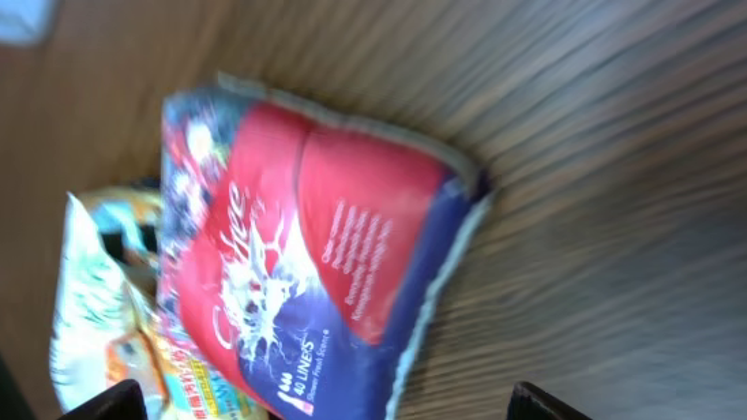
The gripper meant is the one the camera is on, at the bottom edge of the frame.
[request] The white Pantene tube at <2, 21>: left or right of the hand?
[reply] left
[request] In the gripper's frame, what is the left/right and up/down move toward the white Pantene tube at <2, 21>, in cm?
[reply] 20.3 cm to the left / 8.4 cm up
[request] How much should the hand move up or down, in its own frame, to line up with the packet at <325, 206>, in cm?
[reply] 2.1 cm up
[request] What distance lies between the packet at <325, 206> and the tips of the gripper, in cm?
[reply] about 7.1 cm
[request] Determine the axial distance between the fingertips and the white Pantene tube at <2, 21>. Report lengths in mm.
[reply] about 235 mm
